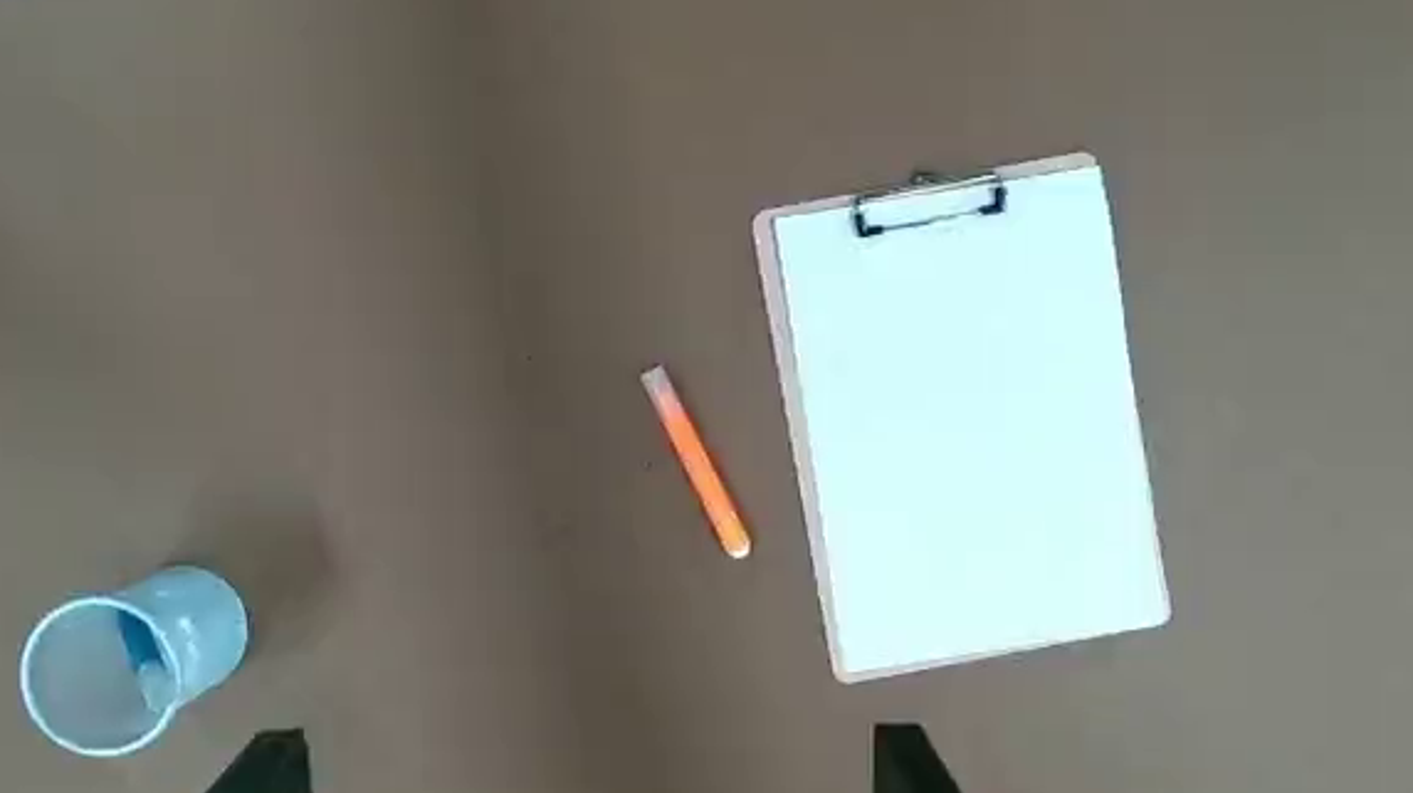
**How much is the width of the clipboard?
A) 5.0 centimeters
B) 45.9 centimeters
C) 10.4 centimeters
D) 21.9 centimeters**
D

**Measure longest side of the clipboard.
A) 6.6 centimeters
B) 66.8 centimeters
C) 30.9 centimeters
D) 14.3 centimeters**
C

**Based on this photo, what's the distance between the orange pencil @ (668,406) and the cup @ (114,663)?
A) 59.0 centimeters
B) 37.2 centimeters**
B

